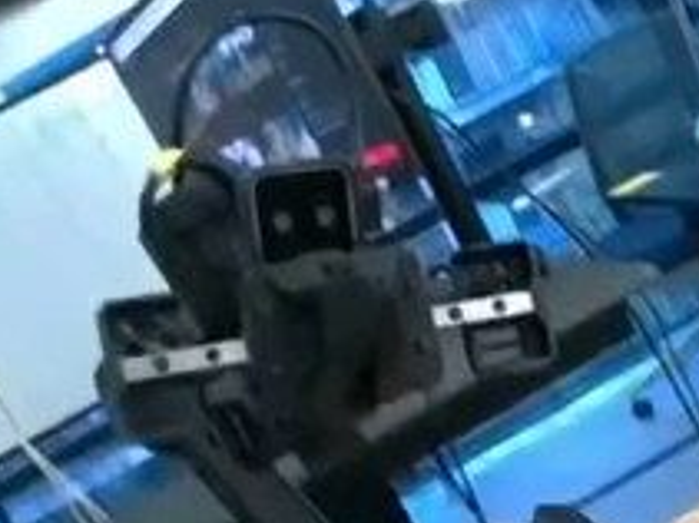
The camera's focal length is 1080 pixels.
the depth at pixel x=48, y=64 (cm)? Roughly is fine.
Around 346 cm

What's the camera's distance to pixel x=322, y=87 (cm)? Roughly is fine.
Around 116 cm

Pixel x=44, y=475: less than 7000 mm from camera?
Yep

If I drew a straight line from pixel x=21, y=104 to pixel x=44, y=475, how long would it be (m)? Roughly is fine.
Around 1.10 m

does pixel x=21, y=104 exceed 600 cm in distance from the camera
Nope

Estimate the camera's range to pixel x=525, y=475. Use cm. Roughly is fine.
Around 340 cm

